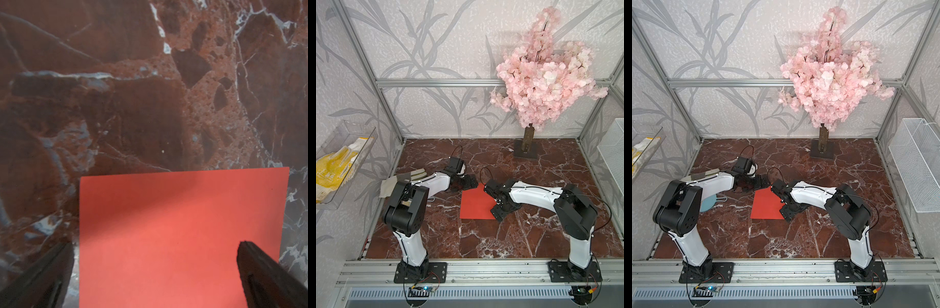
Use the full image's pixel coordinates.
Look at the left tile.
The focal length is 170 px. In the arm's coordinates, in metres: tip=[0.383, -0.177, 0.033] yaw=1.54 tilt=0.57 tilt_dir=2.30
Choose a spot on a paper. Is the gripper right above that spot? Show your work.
Paper: pixel (178, 234)
Where the gripper would land: (140, 230)
Error right in the image ≈ 0.029 m
Error up in the image ≈ -0.010 m
Image right, in the arm's axes = (cos(yaw), sin(yaw)) = (cos(1.54), sin(1.54)) = (0.031, 1.000)
Image up, in the arm's axes = (-sin(yaw), cos(yaw)) = (-1.000, 0.031)
Move = error right × image right + error up × image up = 0.029 × (0.031, 1.000) + (-0.010) × (-1.000, 0.031) = (0.011, 0.029) m
Target = tip + move = (0.383, -0.177) + (0.011, 0.029) = (0.394, -0.148) m
Distance to move = √(0.011² + 0.029²) = 0.031 m
Lined up (within 0.02 m)? 0.031 ≥ 0.02, so no
